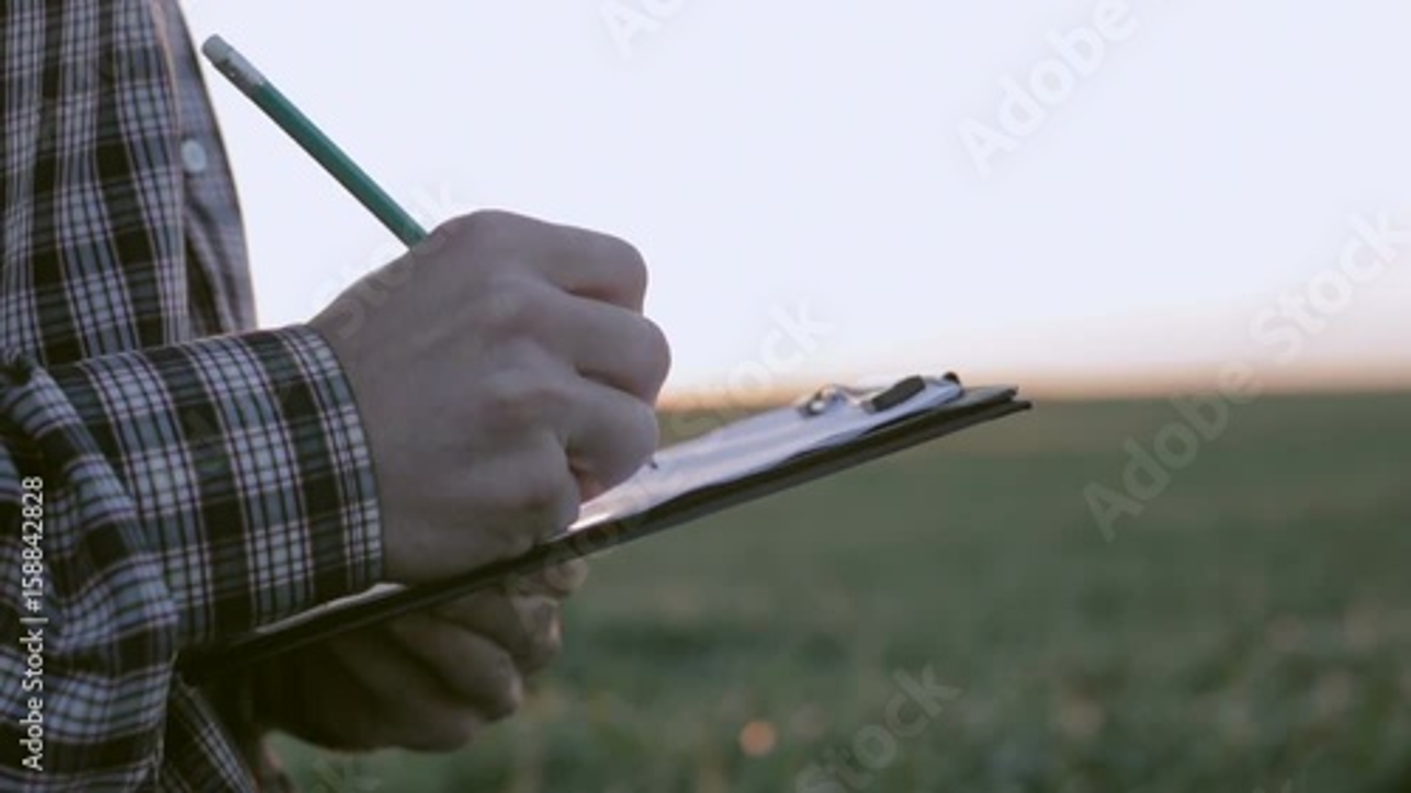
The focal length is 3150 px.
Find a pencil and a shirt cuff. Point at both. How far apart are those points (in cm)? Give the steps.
Pencil: at (311, 139), depth ≈ 103.2 cm
Shirt cuff: at (238, 472), depth ≈ 91.9 cm
Difference in the image plane ≈ 10.7 cm
Depth difference = 103.2 - 91.9 = 11.3 cm
Total distance = √(difference in the image plane² + depth difference²) = √(10.7² + 11.3²) = 15.6 cm
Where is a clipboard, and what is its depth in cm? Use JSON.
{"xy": [670, 495], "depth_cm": 98.9}
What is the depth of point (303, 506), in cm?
92.6
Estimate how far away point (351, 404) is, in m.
0.931
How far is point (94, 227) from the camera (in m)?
1.006
